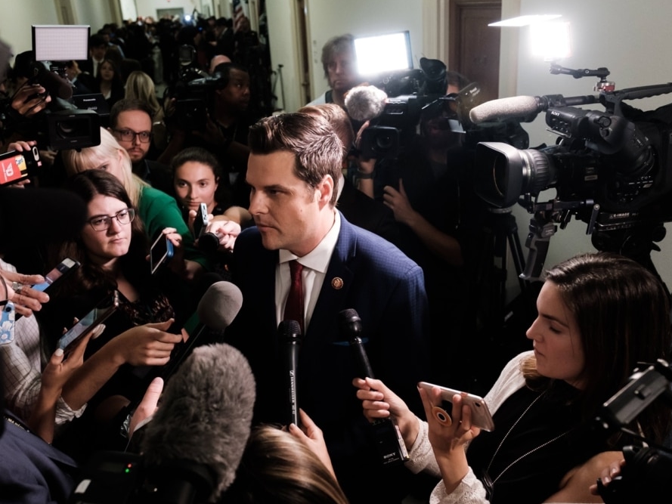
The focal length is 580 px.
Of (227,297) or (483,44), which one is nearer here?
(227,297)

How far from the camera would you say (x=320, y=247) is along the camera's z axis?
1651mm

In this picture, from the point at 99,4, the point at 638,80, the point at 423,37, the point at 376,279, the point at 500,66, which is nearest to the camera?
the point at 376,279

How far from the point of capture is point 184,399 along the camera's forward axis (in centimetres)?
75

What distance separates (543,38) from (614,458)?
161cm

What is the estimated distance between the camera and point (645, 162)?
69.3 inches

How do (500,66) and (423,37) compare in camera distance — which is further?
(423,37)

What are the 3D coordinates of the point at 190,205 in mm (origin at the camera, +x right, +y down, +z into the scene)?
(-681, -218, 2662)

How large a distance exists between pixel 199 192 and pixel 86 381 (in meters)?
1.35

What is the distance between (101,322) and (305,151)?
27.1 inches

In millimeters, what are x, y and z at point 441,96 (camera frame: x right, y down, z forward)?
(486, -717, 2664)

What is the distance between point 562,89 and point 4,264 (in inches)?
111

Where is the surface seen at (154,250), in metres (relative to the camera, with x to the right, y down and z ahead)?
(-0.58, 0.00, 1.82)

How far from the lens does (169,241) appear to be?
1.94 metres

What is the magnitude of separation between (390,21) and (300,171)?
13.4 feet

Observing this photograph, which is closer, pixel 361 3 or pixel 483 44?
pixel 483 44

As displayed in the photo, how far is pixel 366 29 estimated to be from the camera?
5695 mm

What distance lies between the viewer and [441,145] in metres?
2.70

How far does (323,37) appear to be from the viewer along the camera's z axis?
7015 millimetres

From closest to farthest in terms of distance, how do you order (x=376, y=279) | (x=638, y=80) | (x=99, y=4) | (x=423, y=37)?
1. (x=376, y=279)
2. (x=638, y=80)
3. (x=423, y=37)
4. (x=99, y=4)

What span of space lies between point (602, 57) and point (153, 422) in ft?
9.72

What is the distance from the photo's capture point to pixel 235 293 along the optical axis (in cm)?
126

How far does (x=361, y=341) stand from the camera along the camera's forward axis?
124 centimetres
